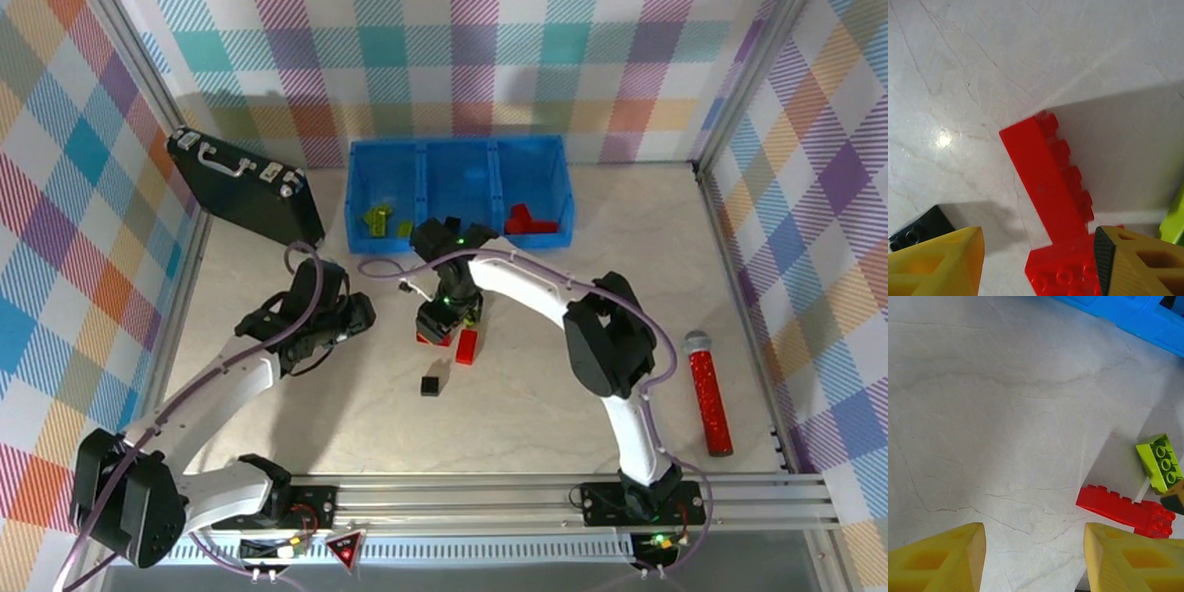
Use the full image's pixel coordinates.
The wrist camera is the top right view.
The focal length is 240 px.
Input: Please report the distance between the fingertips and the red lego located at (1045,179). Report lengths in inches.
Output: about 1.2 in
